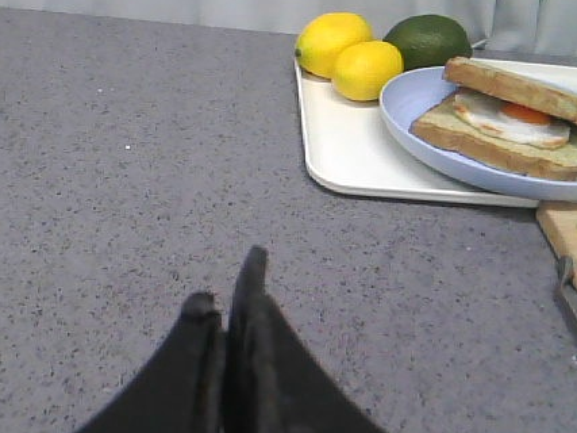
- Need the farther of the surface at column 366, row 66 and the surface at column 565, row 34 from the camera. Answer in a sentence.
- The surface at column 565, row 34 is further away.
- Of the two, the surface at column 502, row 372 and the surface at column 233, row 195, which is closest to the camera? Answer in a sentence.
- The nearer one is the surface at column 502, row 372.
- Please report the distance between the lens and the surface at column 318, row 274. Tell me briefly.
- 450 mm or so.
